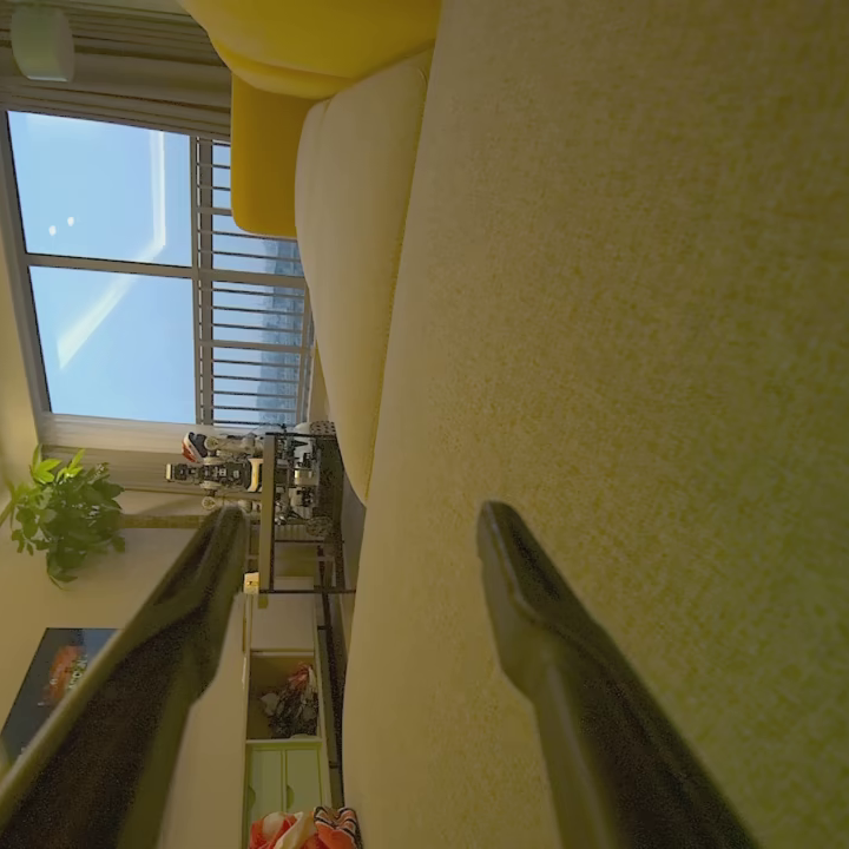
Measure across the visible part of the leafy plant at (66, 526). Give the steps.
Physical size ≈ 75.3 cm
Edge pixels: (64, 465), (69, 580)
Size in the image = √((69 - 64)² + (580 - 465)²) = 115 px
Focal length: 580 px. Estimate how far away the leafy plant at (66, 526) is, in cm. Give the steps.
Depth = focal length · physical size / size in the image = 580 · 75.3 / 115 = 379.8 cm
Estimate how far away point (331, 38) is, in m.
0.721
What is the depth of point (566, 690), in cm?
7.0
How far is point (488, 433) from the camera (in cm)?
23.5
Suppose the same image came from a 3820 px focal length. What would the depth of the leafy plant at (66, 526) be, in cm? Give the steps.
Depth = focal length · physical size / size in the image = 3820 · 75.3 / 115 = 2501.3 cm
